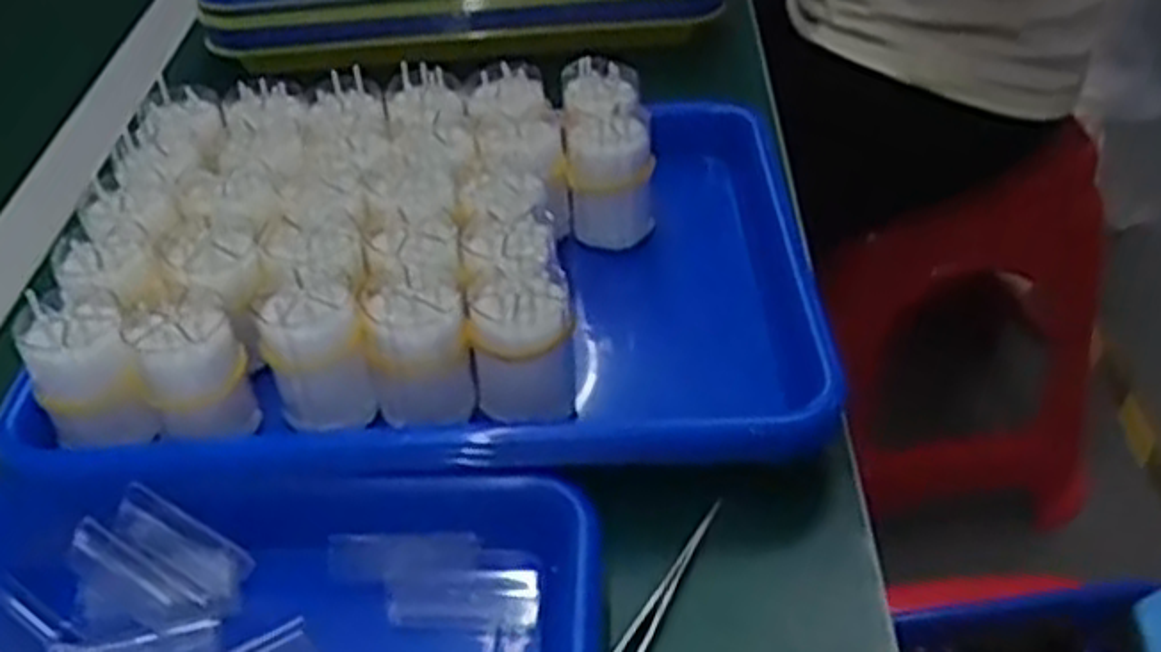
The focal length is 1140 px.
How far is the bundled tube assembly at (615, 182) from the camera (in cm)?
57.3
